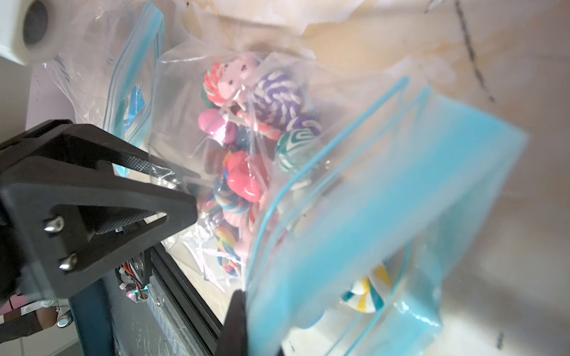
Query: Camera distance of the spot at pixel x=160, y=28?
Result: About 0.159m
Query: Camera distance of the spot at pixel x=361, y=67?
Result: About 0.100m
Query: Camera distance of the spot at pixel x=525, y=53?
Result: About 0.075m
